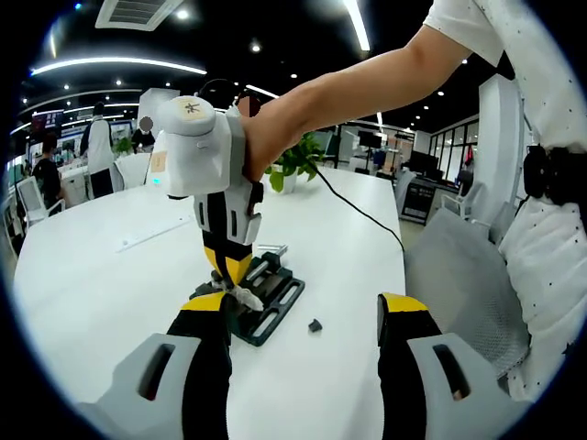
(1) Which sits closer to the camera, the stopper at column 314, row 324 or the spot at pixel column 446, row 201, in this frame?
Solution: the stopper at column 314, row 324
(2) How far is the spot at pixel column 466, row 208 from where the picture was taken? Measure in meters.
Solution: 1.70 meters
(3) From the camera's point of view, is the spot at pixel column 254, row 343 or the spot at pixel column 433, row 206 farther away?
Solution: the spot at pixel column 433, row 206
